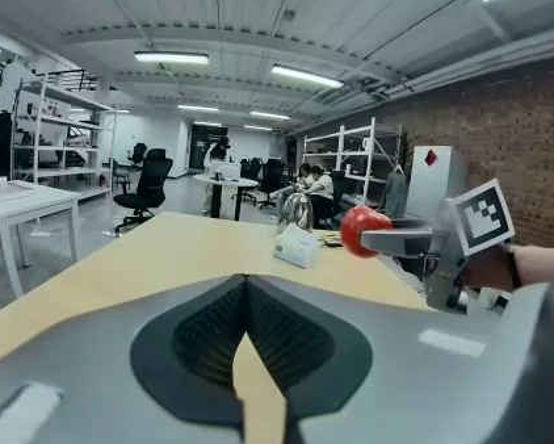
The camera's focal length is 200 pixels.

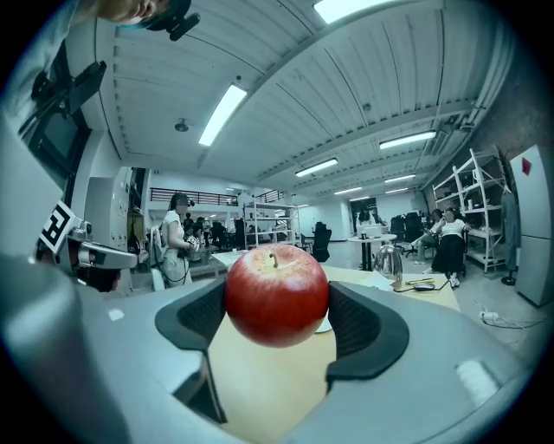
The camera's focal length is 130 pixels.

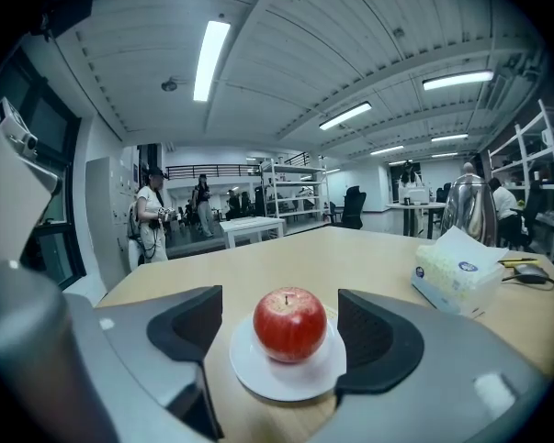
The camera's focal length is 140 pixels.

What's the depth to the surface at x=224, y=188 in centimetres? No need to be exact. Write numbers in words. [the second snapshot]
Six hundred ninety-eight centimetres
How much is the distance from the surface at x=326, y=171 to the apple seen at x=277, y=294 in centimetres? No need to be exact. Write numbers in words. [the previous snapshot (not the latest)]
Four hundred sixty-seven centimetres
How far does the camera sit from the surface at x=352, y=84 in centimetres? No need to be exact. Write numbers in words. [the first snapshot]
Three hundred six centimetres
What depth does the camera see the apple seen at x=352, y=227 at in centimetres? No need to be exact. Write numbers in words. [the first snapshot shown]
Twenty-eight centimetres
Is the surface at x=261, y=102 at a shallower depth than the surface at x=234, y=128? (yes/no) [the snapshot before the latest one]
Yes
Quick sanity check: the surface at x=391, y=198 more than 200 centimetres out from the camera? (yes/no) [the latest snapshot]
Yes
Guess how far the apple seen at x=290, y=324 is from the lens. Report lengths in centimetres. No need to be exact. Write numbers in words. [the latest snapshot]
Ten centimetres
